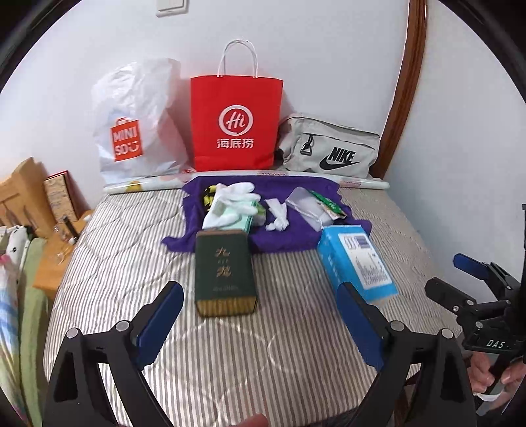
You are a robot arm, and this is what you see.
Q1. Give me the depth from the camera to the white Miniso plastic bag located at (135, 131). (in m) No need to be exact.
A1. I'd estimate 0.36 metres.

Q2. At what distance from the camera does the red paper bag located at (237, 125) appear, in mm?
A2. I'd estimate 467 millimetres.

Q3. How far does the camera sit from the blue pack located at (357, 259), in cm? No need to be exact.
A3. Roughly 30 centimetres from the viewpoint.

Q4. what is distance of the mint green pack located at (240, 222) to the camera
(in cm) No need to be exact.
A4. Somewhere near 35 centimetres.

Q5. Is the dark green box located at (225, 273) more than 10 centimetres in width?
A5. no

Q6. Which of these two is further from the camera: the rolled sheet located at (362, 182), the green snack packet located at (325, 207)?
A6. The farther one is the rolled sheet.

